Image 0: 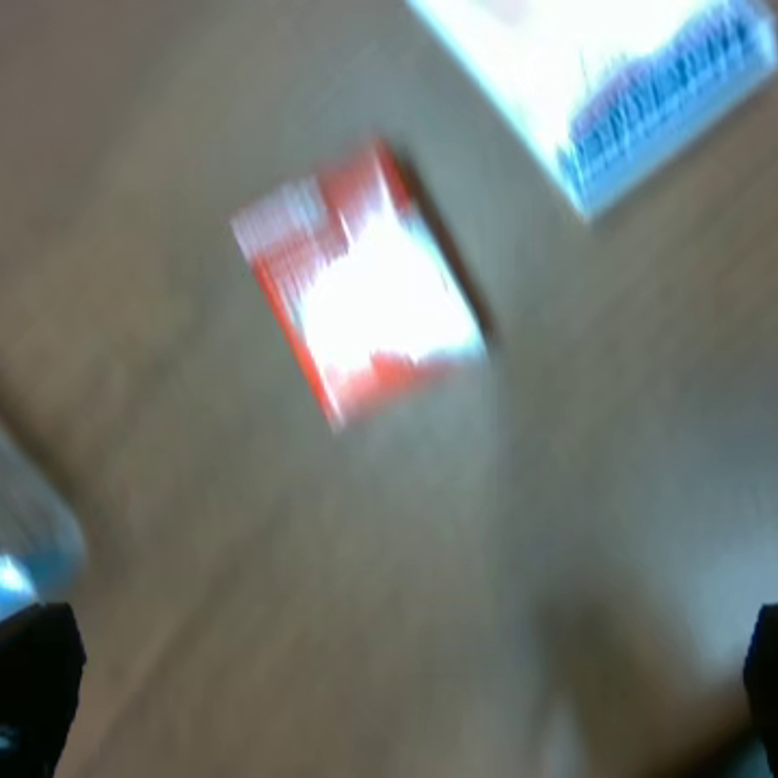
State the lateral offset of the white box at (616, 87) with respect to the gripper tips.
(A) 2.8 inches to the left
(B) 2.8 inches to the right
B
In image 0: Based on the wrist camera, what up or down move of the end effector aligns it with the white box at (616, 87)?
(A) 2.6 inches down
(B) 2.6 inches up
B
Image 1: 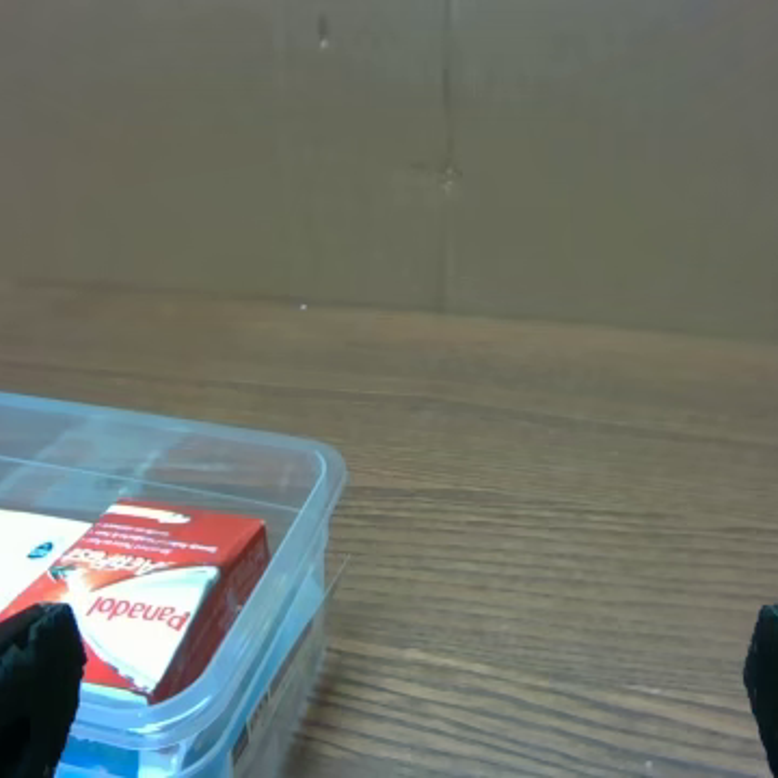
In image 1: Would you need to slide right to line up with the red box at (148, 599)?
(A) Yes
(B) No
B
